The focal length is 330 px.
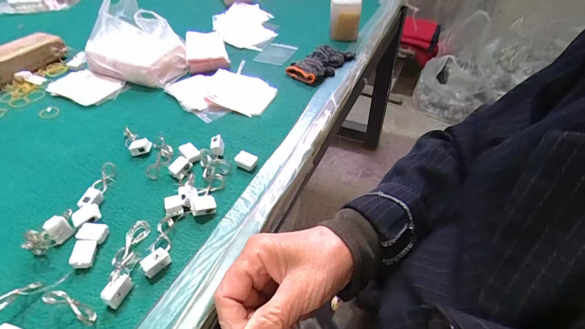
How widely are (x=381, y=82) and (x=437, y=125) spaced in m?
0.49

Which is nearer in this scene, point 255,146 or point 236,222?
point 236,222

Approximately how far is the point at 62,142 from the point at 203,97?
0.22 metres

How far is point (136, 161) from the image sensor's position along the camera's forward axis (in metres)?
0.47

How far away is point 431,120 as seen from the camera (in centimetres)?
149.2

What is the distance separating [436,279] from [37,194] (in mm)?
474

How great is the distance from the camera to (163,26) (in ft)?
2.05

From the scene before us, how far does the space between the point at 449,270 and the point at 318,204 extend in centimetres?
95.4

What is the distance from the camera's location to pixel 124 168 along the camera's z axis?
0.46 meters

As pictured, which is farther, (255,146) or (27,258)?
(255,146)

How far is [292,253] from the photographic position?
238 millimetres

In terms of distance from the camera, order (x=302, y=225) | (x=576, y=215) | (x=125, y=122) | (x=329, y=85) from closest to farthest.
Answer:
(x=576, y=215)
(x=125, y=122)
(x=329, y=85)
(x=302, y=225)

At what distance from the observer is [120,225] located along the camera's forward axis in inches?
15.30

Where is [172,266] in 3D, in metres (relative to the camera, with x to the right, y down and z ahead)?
(-0.127, 0.107, 0.350)

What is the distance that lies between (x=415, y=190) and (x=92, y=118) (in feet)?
1.70

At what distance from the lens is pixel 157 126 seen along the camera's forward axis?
529mm

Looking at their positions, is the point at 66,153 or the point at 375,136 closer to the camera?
the point at 66,153

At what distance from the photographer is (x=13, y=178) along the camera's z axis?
0.45 metres

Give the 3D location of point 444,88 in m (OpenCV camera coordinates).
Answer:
(0.645, -0.322, 1.404)

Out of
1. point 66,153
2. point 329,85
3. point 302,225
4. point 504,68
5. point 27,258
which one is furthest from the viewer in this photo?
point 504,68

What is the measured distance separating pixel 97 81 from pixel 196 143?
0.30 metres

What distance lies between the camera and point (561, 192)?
170 mm

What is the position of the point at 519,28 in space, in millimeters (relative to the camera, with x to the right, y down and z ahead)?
(906, -544, 1322)
